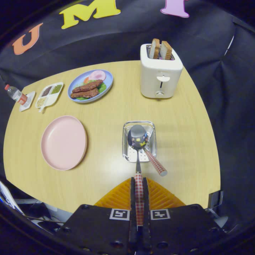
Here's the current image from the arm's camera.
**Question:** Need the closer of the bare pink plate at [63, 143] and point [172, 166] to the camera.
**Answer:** Of point [172, 166] and the bare pink plate at [63, 143], the one nearer the lens is point [172, 166].

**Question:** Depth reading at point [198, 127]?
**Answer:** Point [198, 127] lies at roughly 14 inches from the camera.

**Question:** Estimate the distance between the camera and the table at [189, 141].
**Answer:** Judging by eye, the table at [189, 141] is 13 inches from the camera.

